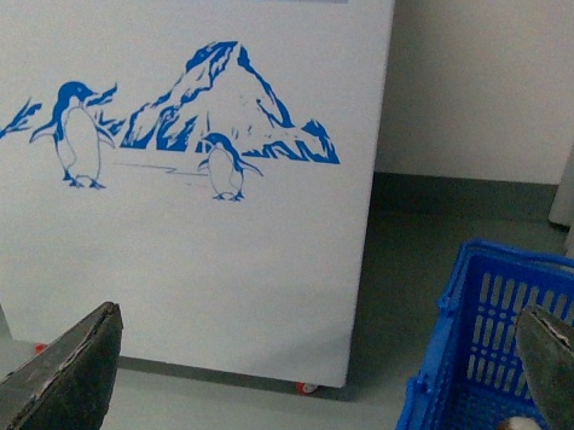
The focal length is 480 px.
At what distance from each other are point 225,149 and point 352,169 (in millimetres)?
142

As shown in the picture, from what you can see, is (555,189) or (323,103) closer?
(323,103)

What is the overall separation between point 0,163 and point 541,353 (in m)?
0.640

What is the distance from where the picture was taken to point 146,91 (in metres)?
0.512

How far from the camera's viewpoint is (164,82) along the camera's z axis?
50.5 cm

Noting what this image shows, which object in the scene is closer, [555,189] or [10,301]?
[10,301]

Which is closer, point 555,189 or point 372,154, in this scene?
point 372,154

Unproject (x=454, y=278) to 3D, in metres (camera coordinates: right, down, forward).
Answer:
(0.187, 0.071, 0.539)

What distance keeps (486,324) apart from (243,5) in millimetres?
517

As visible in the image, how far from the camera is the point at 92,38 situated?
1.616 feet

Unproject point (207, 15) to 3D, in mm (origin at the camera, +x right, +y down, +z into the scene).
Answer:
(-78, -195, 466)

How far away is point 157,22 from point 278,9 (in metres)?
0.123

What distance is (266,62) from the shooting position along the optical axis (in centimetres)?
48.2

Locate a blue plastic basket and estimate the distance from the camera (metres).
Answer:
(458,401), 0.669 metres

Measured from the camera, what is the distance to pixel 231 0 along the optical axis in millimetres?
457

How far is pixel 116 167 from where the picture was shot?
0.562 meters

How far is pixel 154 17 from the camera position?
1.554 ft

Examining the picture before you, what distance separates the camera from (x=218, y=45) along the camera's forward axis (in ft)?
1.572
